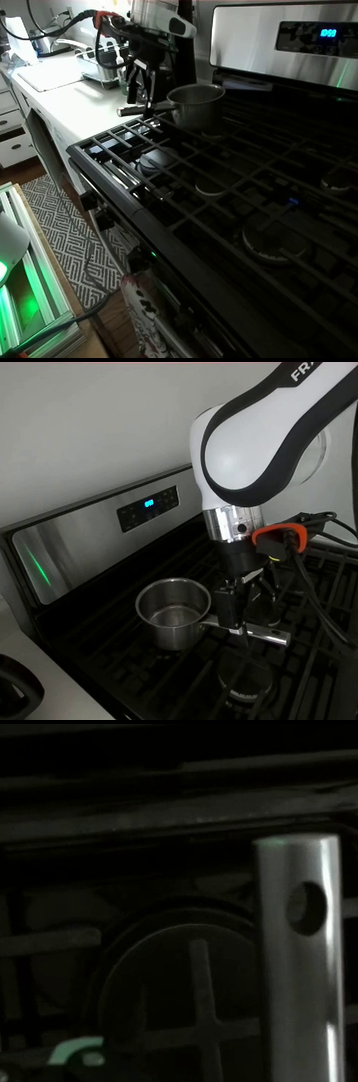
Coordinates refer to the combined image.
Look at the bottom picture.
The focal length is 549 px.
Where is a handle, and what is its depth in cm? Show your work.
Position in the image: (304, 994)
Edges: (265, 983), (342, 978)
Apparent size = √((342 - 265)² + (983 - 978)²) = 77 px
True size ≈ 2.2 cm
Depth = focal length · true size / apparent size = 549 · 2.2 / 77 = 15.7 cm
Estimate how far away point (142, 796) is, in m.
0.30
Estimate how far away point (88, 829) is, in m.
0.24
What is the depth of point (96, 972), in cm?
29.7
